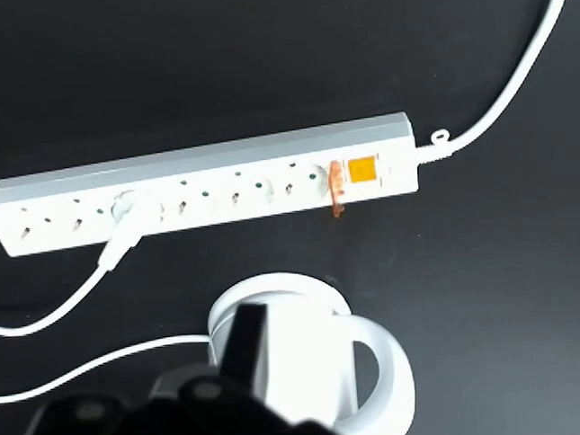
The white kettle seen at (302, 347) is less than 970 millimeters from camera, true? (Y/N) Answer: Y
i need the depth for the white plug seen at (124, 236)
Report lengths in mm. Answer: 494 millimeters
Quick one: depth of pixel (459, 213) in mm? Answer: 559 millimeters
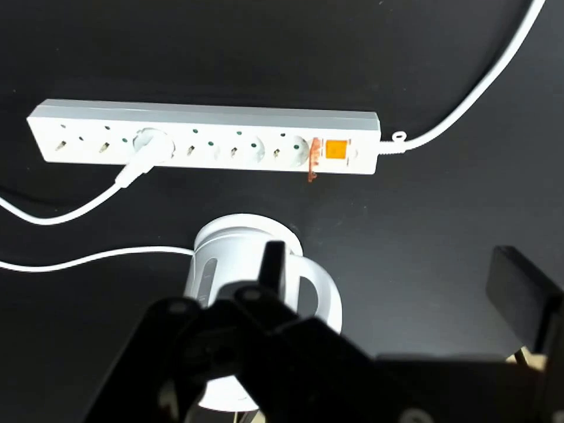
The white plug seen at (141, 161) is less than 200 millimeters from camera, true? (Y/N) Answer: N
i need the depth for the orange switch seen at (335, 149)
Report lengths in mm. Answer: 404 millimeters
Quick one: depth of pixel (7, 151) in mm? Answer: 477 millimeters
